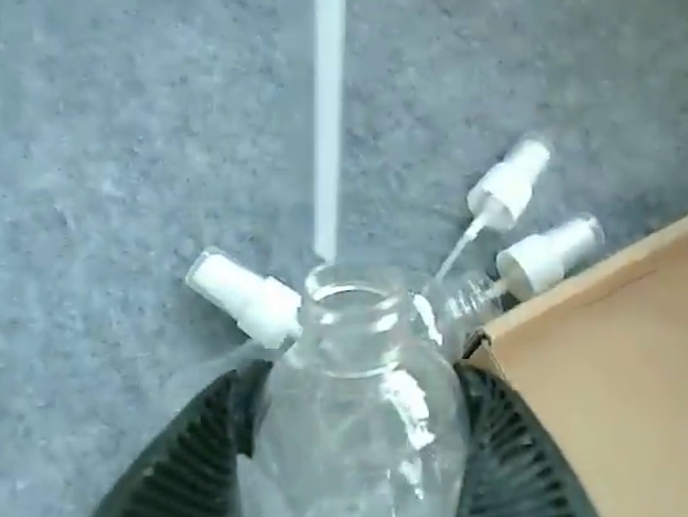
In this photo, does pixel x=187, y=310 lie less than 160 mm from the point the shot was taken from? no
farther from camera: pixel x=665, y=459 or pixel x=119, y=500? pixel x=665, y=459
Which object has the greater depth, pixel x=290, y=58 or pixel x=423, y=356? pixel x=290, y=58
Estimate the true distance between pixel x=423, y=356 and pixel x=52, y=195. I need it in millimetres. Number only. 190
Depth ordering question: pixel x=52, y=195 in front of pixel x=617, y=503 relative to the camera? no
